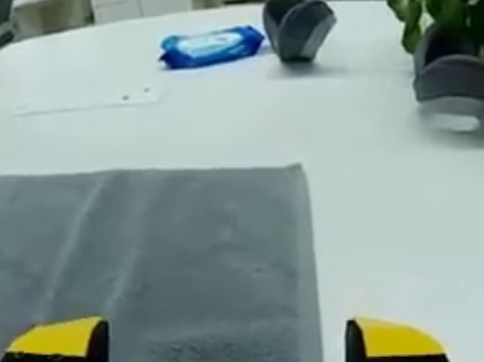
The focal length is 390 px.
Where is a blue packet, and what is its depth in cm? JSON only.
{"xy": [188, 50], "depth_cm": 63.6}
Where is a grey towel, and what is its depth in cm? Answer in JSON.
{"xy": [191, 259], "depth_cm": 27.6}
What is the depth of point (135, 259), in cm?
28.2
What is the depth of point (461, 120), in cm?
38.3
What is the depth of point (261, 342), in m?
0.209
